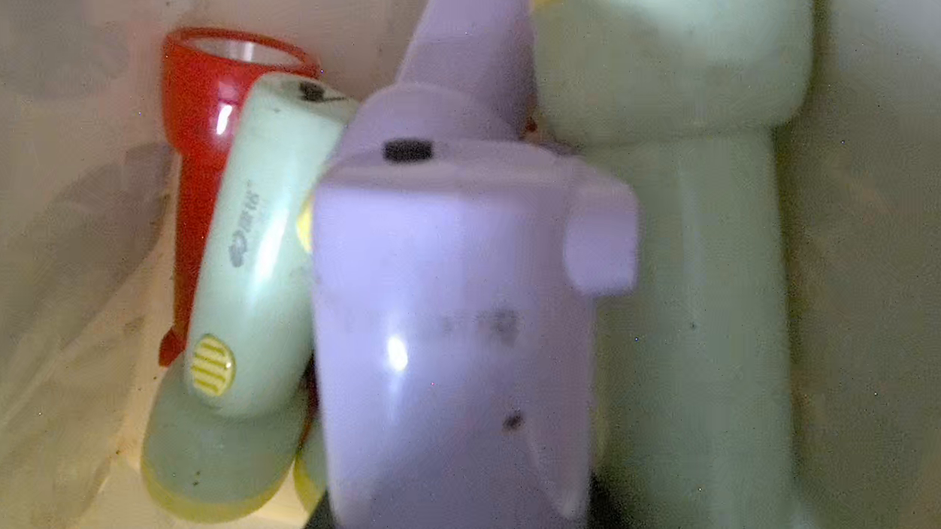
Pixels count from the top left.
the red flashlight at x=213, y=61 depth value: 14.3 cm.
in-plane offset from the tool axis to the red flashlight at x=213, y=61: 7.1 cm to the left / 5.8 cm up.
